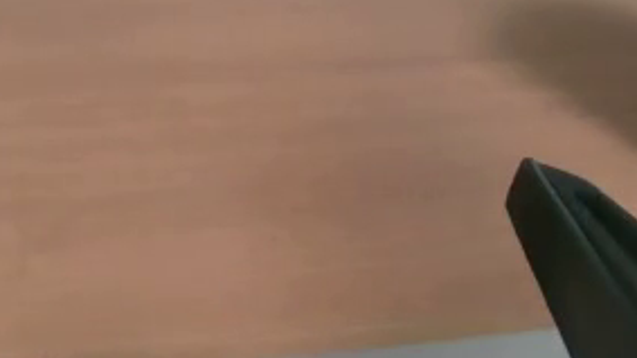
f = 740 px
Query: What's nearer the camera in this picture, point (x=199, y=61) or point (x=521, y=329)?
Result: Point (x=521, y=329).
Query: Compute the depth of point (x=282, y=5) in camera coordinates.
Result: 65.0 cm.
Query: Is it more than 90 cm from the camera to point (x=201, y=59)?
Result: No.
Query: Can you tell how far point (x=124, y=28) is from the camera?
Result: 59.6 cm.
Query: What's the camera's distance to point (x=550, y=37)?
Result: 64.3 cm.
